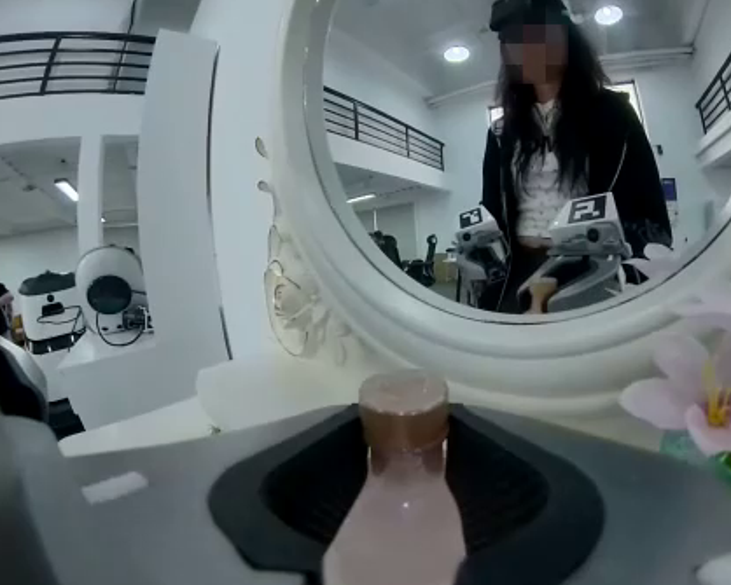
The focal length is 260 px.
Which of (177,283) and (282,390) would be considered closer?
(282,390)

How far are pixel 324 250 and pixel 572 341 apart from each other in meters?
0.215

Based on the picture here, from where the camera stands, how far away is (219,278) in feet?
3.001

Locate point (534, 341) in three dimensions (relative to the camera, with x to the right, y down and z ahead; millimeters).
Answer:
(97, 30, 134)

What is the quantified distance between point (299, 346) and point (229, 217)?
512mm

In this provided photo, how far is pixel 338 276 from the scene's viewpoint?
242 millimetres

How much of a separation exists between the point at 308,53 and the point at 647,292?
0.435 m

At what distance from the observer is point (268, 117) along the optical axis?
30.5 cm

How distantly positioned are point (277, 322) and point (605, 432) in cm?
37.7

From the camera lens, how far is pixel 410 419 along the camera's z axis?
0.290ft

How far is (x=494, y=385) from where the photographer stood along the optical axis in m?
0.148

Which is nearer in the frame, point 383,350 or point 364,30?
point 383,350

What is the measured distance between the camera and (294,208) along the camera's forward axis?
0.283m

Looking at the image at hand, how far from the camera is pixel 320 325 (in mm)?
305

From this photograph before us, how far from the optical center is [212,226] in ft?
2.900

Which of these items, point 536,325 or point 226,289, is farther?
point 226,289

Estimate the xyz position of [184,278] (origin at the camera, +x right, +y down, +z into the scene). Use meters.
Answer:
(-0.625, -0.040, 0.845)

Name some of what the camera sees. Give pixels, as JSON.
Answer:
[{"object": "small container", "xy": [397, 528]}]
